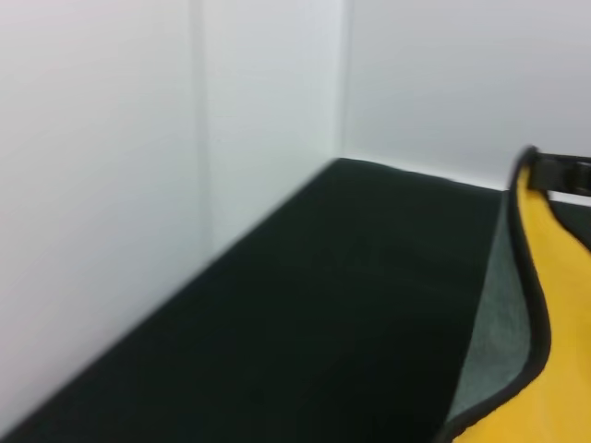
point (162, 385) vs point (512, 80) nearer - Point (162, 385)
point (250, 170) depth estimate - 65 cm
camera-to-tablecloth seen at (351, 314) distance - 56 cm
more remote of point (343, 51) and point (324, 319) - Point (343, 51)
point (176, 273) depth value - 56 cm
